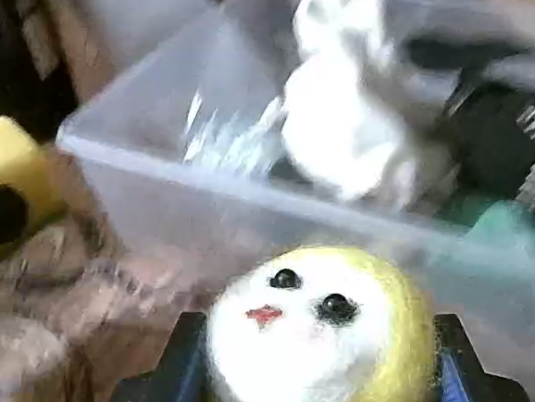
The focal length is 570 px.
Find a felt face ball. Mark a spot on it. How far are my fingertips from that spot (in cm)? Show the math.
Where the fingertips would meet: pixel (321, 349), depth ≈ 12.9 cm
Felt face ball: pixel (322, 353), depth ≈ 9.6 cm
Forward = object depth - fingertip depth = 9.6 - 12.9 = -3.3 cm
Right of the fingertips ≈ 0.0 cm
Down from the fingertips ≈ -0.9 cm
Distance = √(forward² + right² + down²) = √((-3.3)² + 0.0² + (-0.9)²) = 3.4 cm
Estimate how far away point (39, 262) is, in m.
0.263
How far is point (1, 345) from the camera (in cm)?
22.0
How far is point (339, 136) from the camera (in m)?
0.195
